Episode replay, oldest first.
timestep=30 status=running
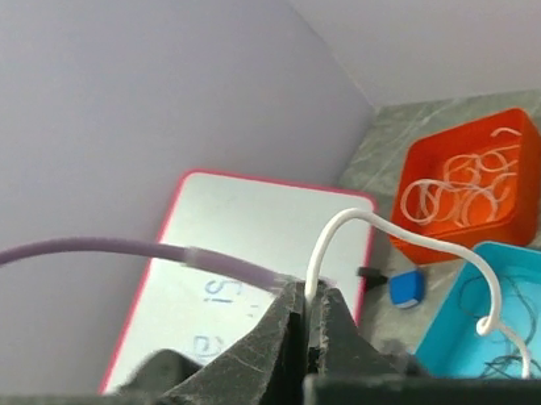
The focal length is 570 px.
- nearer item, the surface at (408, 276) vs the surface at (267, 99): The surface at (408, 276).
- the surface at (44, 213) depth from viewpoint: 79.1 centimeters.
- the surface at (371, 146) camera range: 101.5 centimeters.
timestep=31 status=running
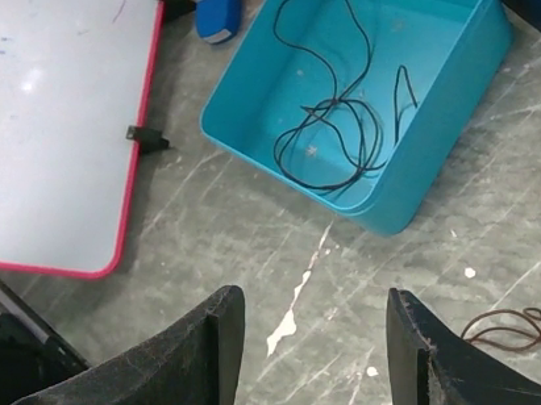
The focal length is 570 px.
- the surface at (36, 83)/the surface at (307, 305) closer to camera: The surface at (307, 305).
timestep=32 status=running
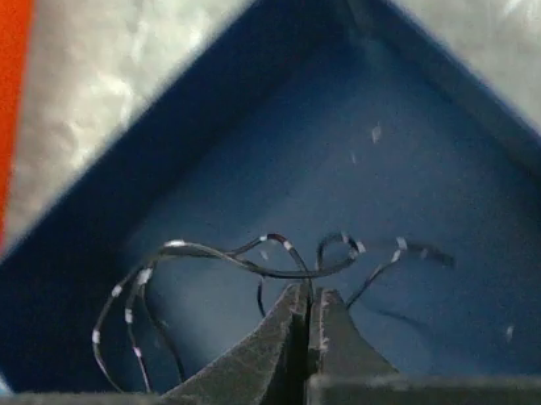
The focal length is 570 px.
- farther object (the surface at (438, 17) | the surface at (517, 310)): The surface at (438, 17).
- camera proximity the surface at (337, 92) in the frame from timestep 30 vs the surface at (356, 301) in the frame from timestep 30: The surface at (356, 301) in the frame from timestep 30.
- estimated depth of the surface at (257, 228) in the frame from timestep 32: 24.1 centimeters.
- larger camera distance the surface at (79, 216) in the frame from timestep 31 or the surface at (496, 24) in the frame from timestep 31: The surface at (79, 216) in the frame from timestep 31.
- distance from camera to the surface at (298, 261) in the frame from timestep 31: 44.6 centimeters.
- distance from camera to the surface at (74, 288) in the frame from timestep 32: 24.8 centimeters.
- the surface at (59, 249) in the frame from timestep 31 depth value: 54.7 centimeters.
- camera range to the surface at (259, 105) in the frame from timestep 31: 50.4 centimeters.
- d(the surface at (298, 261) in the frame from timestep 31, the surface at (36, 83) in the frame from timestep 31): 31.6 centimeters.
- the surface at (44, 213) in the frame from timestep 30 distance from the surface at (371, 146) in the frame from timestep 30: 54.1 centimeters.
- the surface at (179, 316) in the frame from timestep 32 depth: 24.6 centimeters.
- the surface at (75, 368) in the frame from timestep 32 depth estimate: 23.4 centimeters.
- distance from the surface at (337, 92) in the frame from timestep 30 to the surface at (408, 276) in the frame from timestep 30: 44.4 centimeters.
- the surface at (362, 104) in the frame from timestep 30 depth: 108.4 centimeters.
